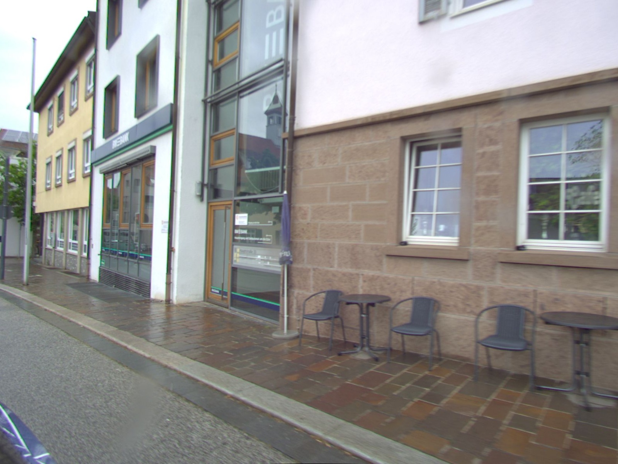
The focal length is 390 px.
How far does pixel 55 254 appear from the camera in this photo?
21584 mm

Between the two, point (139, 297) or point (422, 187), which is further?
point (139, 297)

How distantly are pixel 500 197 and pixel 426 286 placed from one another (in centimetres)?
136

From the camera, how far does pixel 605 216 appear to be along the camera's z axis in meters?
3.97

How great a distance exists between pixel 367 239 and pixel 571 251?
2433 millimetres

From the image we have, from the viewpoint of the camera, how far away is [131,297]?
33.0 feet

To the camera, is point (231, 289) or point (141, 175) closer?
point (231, 289)

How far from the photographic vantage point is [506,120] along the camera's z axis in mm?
4392

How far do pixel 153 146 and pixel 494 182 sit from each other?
8340 millimetres

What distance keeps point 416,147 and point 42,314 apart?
7824 mm

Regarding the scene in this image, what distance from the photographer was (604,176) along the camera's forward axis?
3.95 meters

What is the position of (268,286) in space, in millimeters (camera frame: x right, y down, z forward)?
(-1082, 1428, 10388)

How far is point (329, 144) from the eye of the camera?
19.6 feet

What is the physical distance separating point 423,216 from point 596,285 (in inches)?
83.4

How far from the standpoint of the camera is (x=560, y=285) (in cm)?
398

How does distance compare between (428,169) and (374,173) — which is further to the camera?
(428,169)

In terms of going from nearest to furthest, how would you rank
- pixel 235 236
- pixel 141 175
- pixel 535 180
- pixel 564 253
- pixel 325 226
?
pixel 564 253 → pixel 535 180 → pixel 325 226 → pixel 235 236 → pixel 141 175

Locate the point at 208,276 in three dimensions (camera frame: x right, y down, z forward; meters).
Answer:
(-2.32, 0.99, 8.95)

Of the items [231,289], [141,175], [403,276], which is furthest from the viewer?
[141,175]

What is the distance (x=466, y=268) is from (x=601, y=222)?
142 centimetres

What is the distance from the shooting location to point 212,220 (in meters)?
8.85

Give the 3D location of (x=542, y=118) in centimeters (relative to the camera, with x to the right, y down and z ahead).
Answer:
(265, -125, 432)

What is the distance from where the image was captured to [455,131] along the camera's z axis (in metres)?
4.95
